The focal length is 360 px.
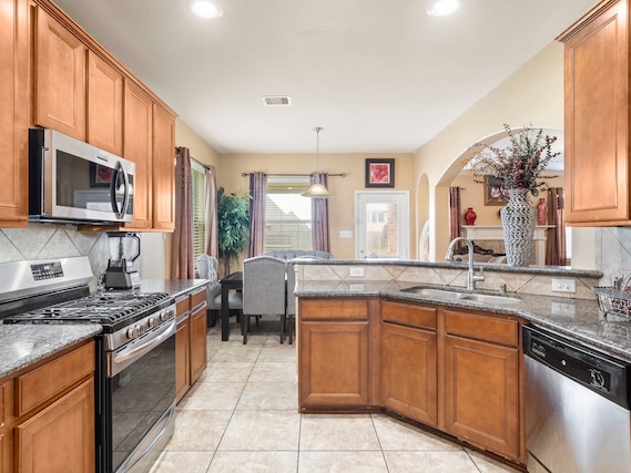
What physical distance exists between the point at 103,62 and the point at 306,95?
6.52 feet

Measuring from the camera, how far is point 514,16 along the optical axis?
236cm

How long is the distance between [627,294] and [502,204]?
611 centimetres

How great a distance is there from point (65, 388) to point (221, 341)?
3005mm

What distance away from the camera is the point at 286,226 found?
6466 millimetres

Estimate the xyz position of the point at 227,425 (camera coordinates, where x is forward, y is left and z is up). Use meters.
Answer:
(2.41, 0.59, -1.27)

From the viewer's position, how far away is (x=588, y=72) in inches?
71.1

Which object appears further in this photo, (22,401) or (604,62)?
(604,62)

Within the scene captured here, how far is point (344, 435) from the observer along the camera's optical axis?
2.29m

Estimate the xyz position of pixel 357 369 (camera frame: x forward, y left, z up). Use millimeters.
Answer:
(2508, -290, -920)

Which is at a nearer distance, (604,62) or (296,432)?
(604,62)

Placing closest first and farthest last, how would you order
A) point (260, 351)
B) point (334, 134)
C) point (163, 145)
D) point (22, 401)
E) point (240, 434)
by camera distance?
point (22, 401) → point (240, 434) → point (163, 145) → point (260, 351) → point (334, 134)

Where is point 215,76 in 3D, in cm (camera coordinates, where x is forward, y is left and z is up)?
(323, 90, 143)

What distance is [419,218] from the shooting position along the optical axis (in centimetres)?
624

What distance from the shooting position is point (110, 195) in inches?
82.2

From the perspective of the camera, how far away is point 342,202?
21.3ft

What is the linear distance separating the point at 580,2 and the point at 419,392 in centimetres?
259

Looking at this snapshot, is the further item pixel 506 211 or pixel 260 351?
pixel 260 351

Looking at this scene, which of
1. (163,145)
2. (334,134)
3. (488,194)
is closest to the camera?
(163,145)

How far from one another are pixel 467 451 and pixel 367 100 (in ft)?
10.5

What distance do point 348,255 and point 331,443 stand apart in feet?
14.6

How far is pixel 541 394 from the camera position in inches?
68.4

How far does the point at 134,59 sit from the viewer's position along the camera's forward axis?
2.88m
